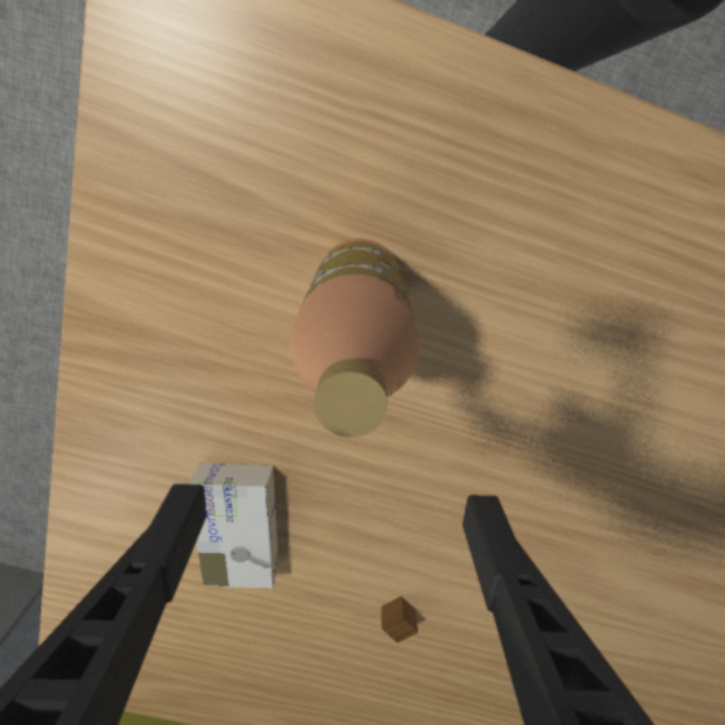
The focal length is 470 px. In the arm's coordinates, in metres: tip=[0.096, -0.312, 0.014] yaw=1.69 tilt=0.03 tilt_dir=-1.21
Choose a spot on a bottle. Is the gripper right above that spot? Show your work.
Bottle: at (355, 337)
Spot straight below the gripper: (346, 392)
Offset right in the image ≈ 0.001 m
Offset up in the image ≈ 0.012 m
Image right, in the arm's axes = (cos(yaw), sin(yaw)) = (cos(1.69), sin(1.69)) = (-0.119, 0.993)
Image up, in the arm's axes = (-sin(yaw), cos(yaw)) = (-0.993, -0.119)
Move = offset right · image right + offset up · image up = 0.001 · (-0.119, 0.993) + 0.012 · (-0.993, -0.119) = (-0.012, 0.000) m
Target = tip + move = (0.096, -0.312) + (-0.012, 0.000) = (0.084, -0.312) m
Length of the move = √((-0.012)² + 0.000²) = 0.012 m
Lined up (within 0.02 m)? 0.012 < 0.02, so yes
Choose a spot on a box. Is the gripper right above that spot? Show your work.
Box: at (237, 524)
Spot straight below the gripper: (346, 392)
Offset right in the image ≈ -0.099 m
Offset up in the image ≈ -0.238 m
Image right, in the arm's axes = (cos(yaw), sin(yaw)) = (cos(1.69), sin(1.69)) = (-0.119, 0.993)
Image up, in the arm's axes = (-sin(yaw), cos(yaw)) = (-0.993, -0.119)
Move = offset right · image right + offset up · image up = -0.099 · (-0.119, 0.993) + (-0.238) · (-0.993, -0.119) = (0.248, -0.070) m
Target = tip + move = (0.096, -0.312) + (0.248, -0.070) = (0.344, -0.382) m
Length of the move = √(0.248² + (-0.070)²) = 0.258 m
Lined up (within 0.02 m)? 0.258 ≥ 0.02, so no
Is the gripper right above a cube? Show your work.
Cube: at (399, 619)
Spot straight below the gripper: (346, 392)
Offset right in the image ≈ 0.066 m
Offset up in the image ≈ -0.361 m
Image right, in the arm's axes = (cos(yaw), sin(yaw)) = (cos(1.69), sin(1.69)) = (-0.119, 0.993)
Image up, in the arm's axes = (-sin(yaw), cos(yaw)) = (-0.993, -0.119)
Move = offset right · image right + offset up · image up = 0.066 · (-0.119, 0.993) + (-0.361) · (-0.993, -0.119) = (0.351, 0.108) m
Target = tip + move = (0.096, -0.312) + (0.351, 0.108) = (0.447, -0.204) m
Length of the move = √(0.351² + 0.108²) = 0.367 m
Lined up (within 0.02 m)? 0.367 ≥ 0.02, so no
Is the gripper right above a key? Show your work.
Key: at (245, 556)
Spot straight below the gripper: (346, 392)
Offset right in the image ≈ -0.092 m
Offset up in the image ≈ -0.273 m
Image right, in the arm's axes = (cos(yaw), sin(yaw)) = (cos(1.69), sin(1.69)) = (-0.119, 0.993)
Image up, in the arm's axes = (-sin(yaw), cos(yaw)) = (-0.993, -0.119)
Move = offset right · image right + offset up · image up = -0.092 · (-0.119, 0.993) + (-0.273) · (-0.993, -0.119) = (0.282, -0.059) m
Target = tip + move = (0.096, -0.312) + (0.282, -0.059) = (0.378, -0.371) m
Length of the move = √(0.282² + (-0.059)²) = 0.288 m
Lined up (within 0.02 m)? 0.288 ≥ 0.02, so no
